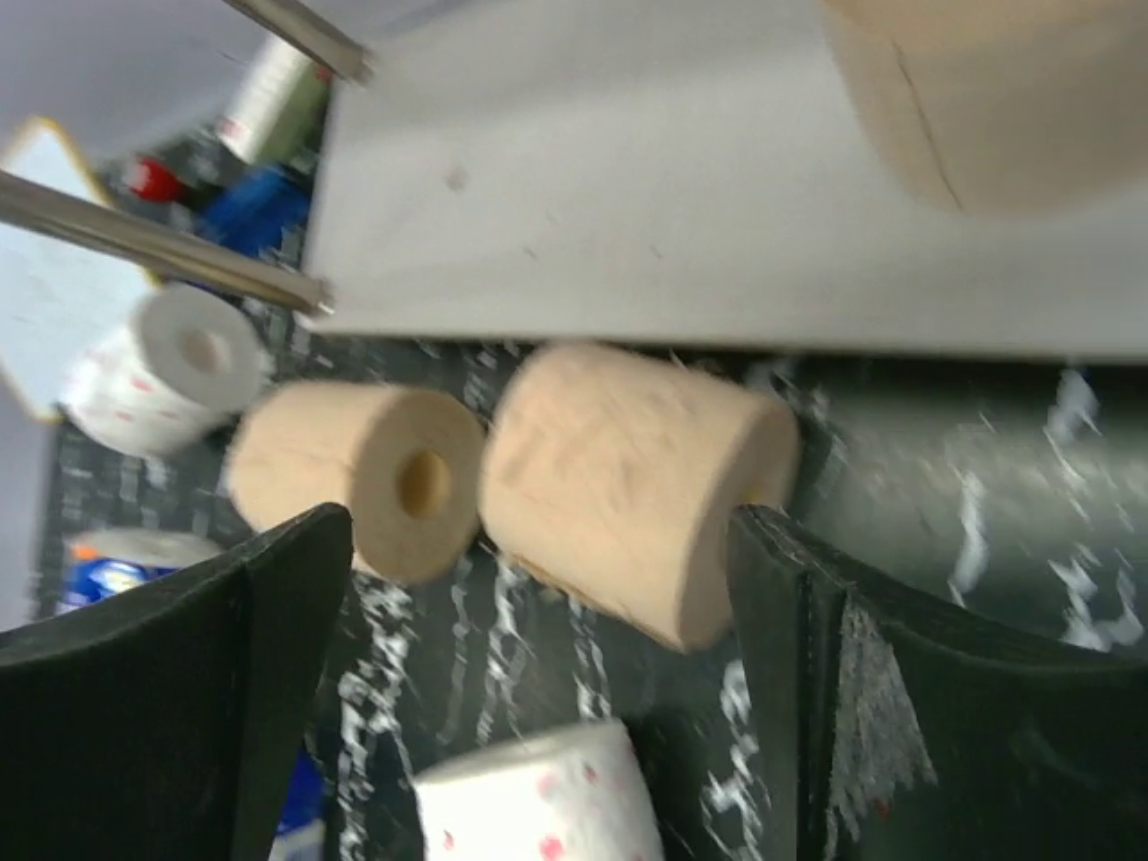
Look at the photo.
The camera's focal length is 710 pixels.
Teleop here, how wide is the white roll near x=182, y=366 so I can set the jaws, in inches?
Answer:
3.9 inches
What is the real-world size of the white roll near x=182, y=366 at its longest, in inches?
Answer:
6.0 inches
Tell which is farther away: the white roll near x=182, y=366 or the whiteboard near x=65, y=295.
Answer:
the whiteboard
